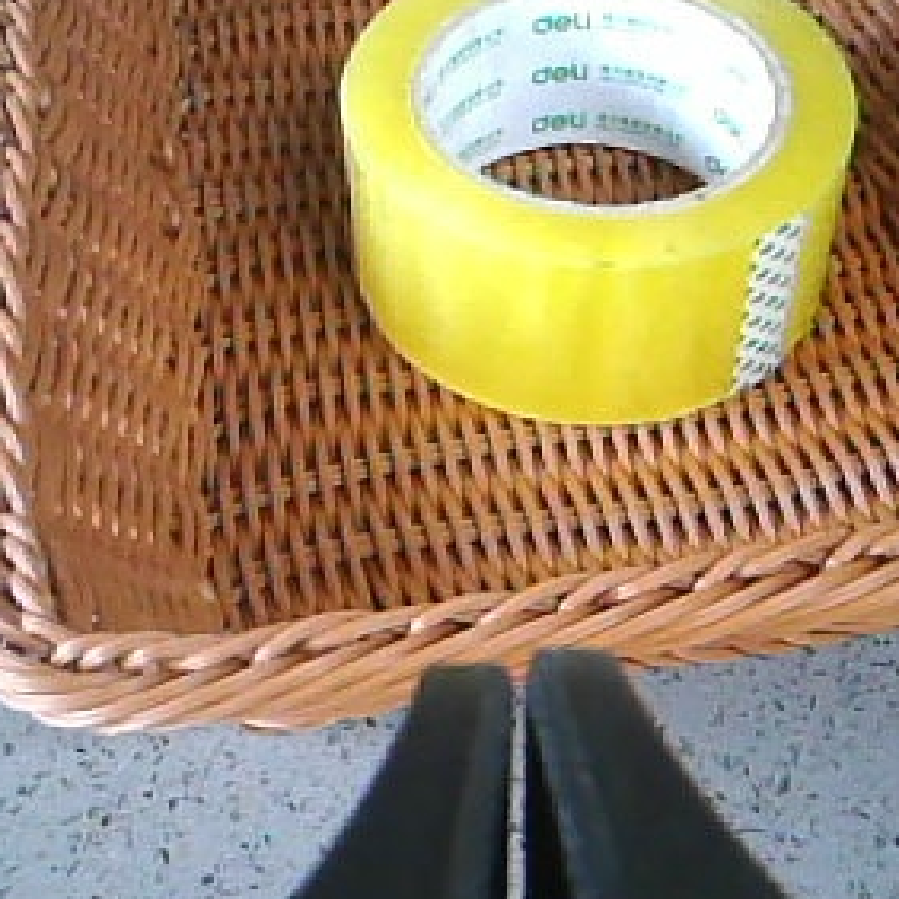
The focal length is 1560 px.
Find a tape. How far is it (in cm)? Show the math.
Location: (540, 304)
Edge pixels: (352, 183), (843, 183)
Size in pixels = 843 − 352 = 491 px
Physical size ≈ 10.0 cm
Depth = focal length × physical size / size in pixels = 1560 × 10.0 / 491 = 31.8 cm
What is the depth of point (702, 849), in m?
0.083
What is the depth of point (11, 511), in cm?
25.7
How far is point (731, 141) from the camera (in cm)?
36.2
